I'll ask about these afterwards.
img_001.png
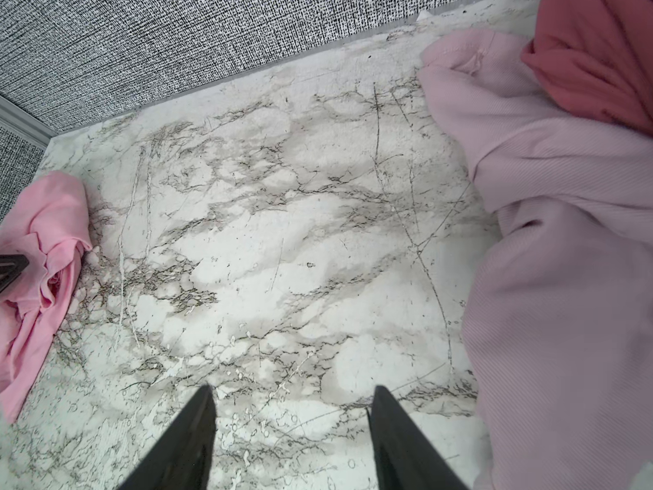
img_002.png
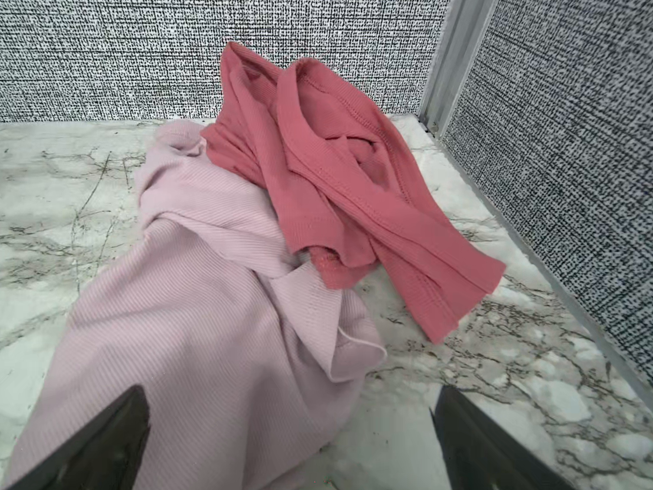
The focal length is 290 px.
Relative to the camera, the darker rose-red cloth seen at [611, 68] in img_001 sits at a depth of 19.6 centimeters.
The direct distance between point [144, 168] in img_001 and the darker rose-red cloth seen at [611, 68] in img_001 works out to 52.1 centimeters.
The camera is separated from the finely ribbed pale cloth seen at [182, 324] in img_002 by 13.8 centimeters.
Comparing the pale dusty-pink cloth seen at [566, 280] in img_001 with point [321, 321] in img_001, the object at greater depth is point [321, 321] in img_001.
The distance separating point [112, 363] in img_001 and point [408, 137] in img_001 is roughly 41.5 centimeters.
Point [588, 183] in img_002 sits 28.6 centimeters from the camera.
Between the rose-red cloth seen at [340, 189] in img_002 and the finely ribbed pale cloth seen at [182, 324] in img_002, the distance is 10.9 centimeters.
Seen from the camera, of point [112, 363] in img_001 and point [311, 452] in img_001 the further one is point [112, 363] in img_001.
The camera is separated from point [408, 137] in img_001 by 30.5 centimeters.
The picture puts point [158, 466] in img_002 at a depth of 11.0 centimeters.
